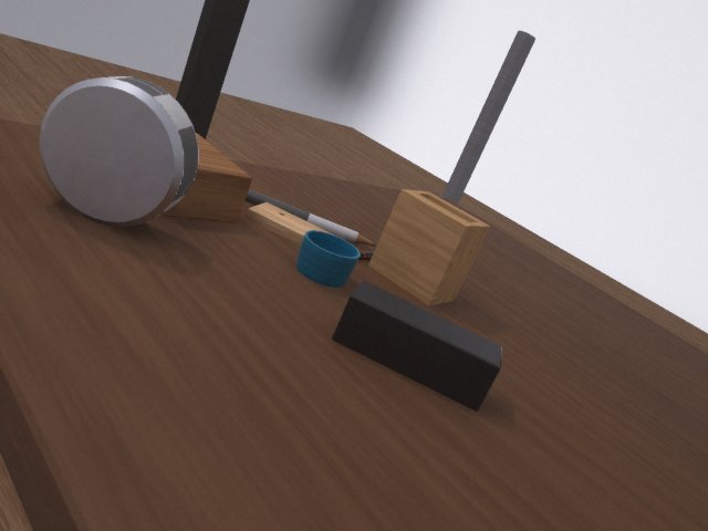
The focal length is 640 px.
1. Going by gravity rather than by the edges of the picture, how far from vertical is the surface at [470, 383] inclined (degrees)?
Roughly 0°
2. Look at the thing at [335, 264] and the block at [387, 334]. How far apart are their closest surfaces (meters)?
Roughly 0.044 meters
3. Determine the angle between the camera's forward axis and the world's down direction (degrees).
Roughly 71°
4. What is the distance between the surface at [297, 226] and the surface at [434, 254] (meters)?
Roughly 0.108 meters
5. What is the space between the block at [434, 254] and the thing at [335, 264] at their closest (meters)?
Roughly 0.046 meters
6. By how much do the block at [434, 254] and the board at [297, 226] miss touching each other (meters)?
Roughly 0.036 meters
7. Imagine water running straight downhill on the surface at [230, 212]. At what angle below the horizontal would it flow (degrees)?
Roughly 90°
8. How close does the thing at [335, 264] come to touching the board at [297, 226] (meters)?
Roughly 0.020 meters
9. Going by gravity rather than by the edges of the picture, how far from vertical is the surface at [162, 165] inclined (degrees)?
Roughly 0°
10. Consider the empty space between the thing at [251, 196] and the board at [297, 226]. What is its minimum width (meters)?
Roughly 0.005 meters
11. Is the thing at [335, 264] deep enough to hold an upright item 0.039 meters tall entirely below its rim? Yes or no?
No
